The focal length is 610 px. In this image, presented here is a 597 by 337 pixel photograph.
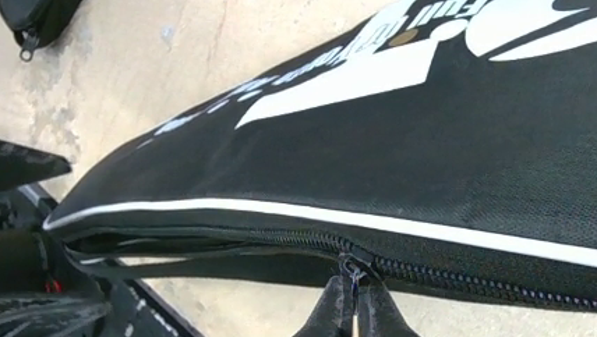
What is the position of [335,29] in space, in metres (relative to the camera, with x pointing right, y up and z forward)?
(0.021, 0.073, 0.331)

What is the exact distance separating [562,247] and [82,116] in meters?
0.46

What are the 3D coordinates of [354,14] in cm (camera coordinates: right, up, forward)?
(3.0, 7.9, 32.2)

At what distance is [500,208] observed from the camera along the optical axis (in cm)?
12.5

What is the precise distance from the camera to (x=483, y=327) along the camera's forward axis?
276mm

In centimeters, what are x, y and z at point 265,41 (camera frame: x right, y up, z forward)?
(-1.8, 7.4, 36.7)

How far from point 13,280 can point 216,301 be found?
203 millimetres

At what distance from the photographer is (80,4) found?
50.5cm

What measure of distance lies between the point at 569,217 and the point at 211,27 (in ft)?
1.05

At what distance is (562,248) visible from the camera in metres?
0.11

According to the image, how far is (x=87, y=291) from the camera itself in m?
0.52

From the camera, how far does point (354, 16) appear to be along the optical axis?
322mm

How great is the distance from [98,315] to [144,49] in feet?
0.72

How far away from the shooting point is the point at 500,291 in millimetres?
116

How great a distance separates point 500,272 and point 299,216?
5.1 cm

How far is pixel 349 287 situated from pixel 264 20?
265 mm

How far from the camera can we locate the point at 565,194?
0.12 m

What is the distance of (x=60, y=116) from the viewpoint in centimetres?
53.8
